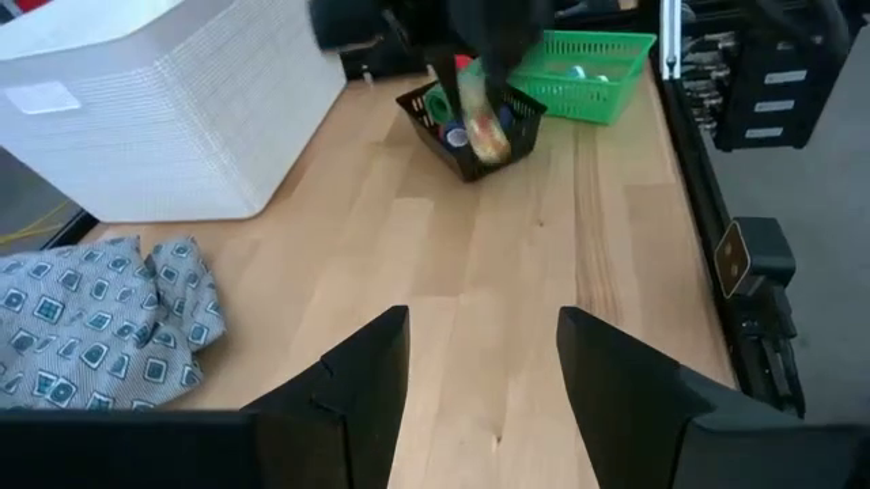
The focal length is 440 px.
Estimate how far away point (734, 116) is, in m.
0.667
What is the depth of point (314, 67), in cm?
58.3
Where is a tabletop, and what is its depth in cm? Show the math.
Location: (517, 258)
Edges: (205, 354), (694, 228)
Span in pixels = sqrt((694 - 205)^2 + (354 - 228)^2) = 505 px
Real span: about 43.9 cm
Depth = focal length * real span / span in pixels = 440 * 43.9 / 505 = 38.2 cm
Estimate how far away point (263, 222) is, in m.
0.493
